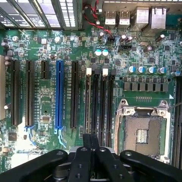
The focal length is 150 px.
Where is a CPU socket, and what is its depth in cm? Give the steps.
Location: (141, 131)
Edges: (114, 130), (170, 131)
Size in the image = sqrt((170 - 114)**2 + (131 - 130)**2) = 56 px
Actual size ~ 7.8 cm
Distance = focal length * actual size / size in the image = 150 * 7.8 / 56 = 20.9 cm
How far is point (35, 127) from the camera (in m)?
0.211
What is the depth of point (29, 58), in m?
0.206
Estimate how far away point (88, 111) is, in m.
0.206
